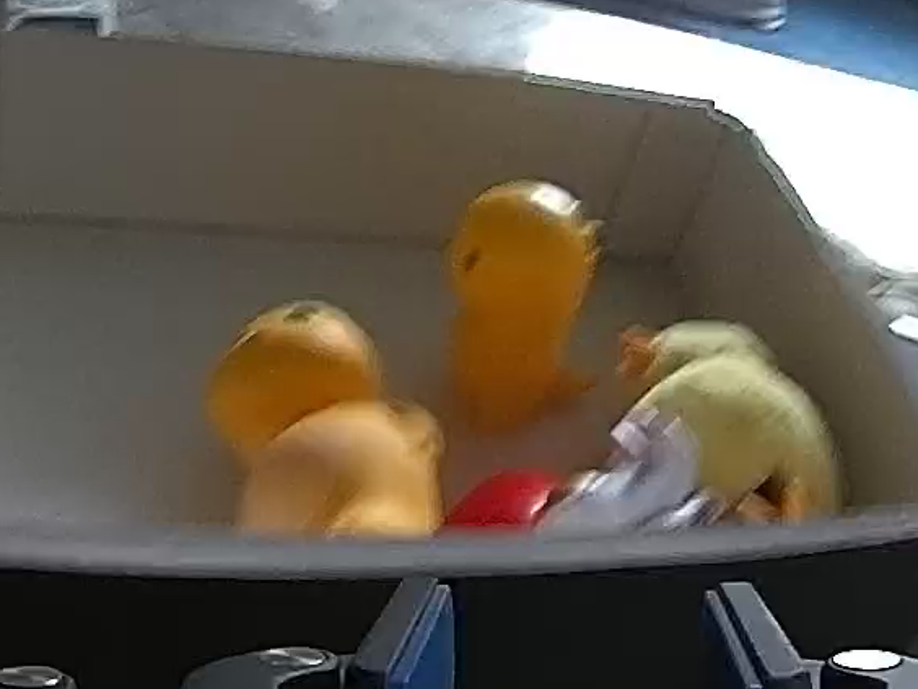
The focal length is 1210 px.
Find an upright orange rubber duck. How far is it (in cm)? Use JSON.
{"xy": [516, 297], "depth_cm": 31.3}
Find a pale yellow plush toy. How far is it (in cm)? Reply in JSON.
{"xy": [741, 417], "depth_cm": 29.3}
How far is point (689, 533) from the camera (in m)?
0.24
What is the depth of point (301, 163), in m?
0.37
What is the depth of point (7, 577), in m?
0.19
